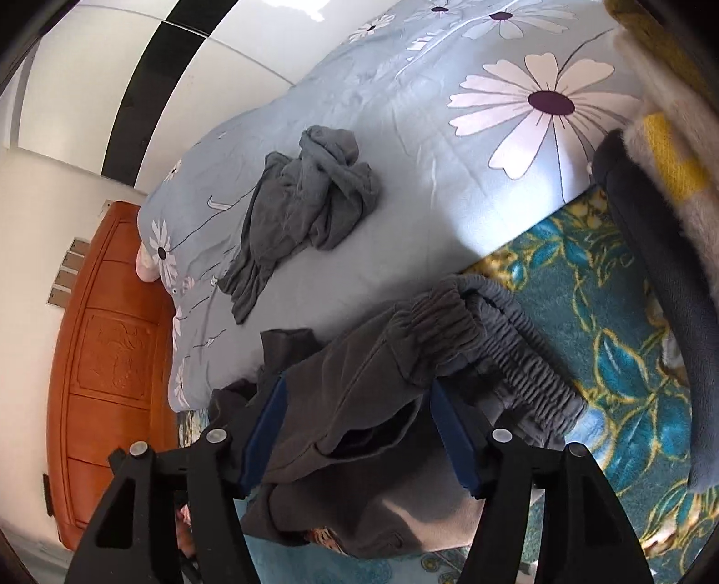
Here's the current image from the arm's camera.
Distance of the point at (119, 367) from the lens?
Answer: Estimated at 76.7 cm.
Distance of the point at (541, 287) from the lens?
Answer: Estimated at 19.2 cm.
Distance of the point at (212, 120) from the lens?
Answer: Estimated at 107.5 cm.
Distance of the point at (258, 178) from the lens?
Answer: Estimated at 70.4 cm.
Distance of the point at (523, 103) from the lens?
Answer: Estimated at 18.2 cm.
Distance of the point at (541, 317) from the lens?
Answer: Estimated at 18.5 cm.
